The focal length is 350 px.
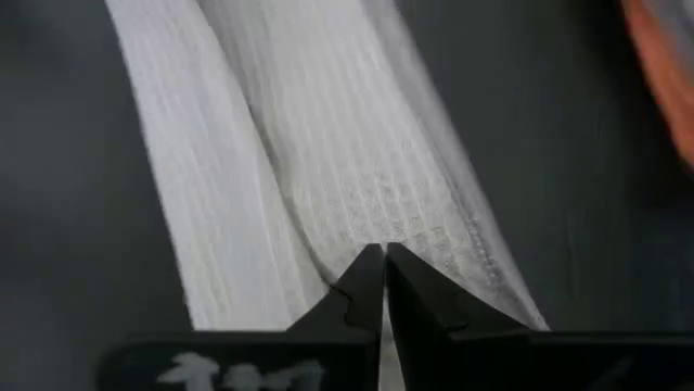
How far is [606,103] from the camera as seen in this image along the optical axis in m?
0.171

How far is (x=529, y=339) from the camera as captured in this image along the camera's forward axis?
0.036 meters

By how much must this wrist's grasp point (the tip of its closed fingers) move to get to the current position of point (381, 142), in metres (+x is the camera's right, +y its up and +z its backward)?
(0.005, 0.045, -0.061)

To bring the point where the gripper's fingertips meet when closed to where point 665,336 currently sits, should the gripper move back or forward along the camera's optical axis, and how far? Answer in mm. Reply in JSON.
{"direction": "back", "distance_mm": 74}

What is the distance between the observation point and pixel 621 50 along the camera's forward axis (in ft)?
0.574

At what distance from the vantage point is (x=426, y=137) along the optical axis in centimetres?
17.1

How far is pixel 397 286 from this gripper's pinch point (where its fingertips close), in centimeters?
2.4

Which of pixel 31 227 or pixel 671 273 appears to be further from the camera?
pixel 31 227

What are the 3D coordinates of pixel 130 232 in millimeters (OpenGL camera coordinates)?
(-116, -18, -186)

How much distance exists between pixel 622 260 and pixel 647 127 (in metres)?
0.065

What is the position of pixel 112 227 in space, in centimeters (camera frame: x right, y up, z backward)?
(-12.7, -1.6, -18.7)

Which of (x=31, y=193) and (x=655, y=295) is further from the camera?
(x=31, y=193)

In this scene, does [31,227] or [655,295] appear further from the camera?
[31,227]

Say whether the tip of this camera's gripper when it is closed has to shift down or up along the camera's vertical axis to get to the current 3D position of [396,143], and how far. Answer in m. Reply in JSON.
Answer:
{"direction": "up", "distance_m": 0.045}

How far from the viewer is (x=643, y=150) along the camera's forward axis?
0.165m

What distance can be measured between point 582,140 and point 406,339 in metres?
0.147

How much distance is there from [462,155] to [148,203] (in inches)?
6.52

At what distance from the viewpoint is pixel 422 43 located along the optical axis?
0.187 metres

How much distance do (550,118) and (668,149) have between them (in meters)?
0.054

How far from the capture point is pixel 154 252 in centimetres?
18.2

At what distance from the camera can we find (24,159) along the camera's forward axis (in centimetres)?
20.2

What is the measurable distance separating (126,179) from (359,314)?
181 millimetres

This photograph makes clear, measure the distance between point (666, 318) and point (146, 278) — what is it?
0.242 meters

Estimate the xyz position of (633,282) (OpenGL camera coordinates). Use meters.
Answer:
(0.126, -0.037, -0.154)

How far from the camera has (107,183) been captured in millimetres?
193
